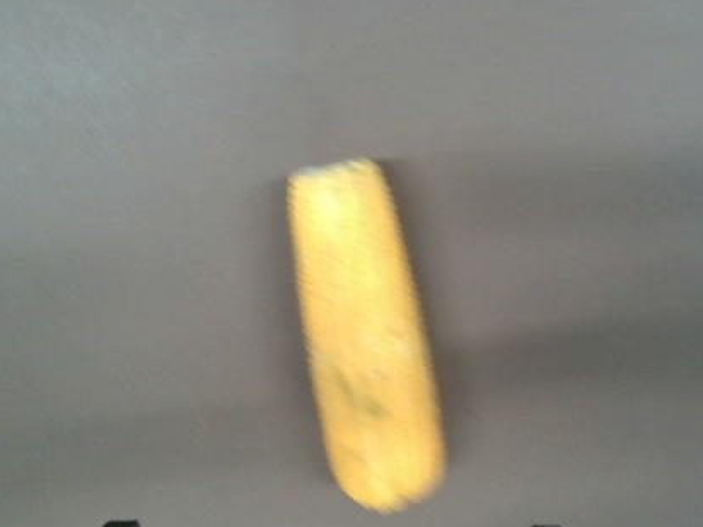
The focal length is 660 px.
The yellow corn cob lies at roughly 26.8 cm from the camera.
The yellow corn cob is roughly 4.8 cm across.
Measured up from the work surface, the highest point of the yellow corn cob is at 4.5 cm.
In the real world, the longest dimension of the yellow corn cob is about 15.2 cm.
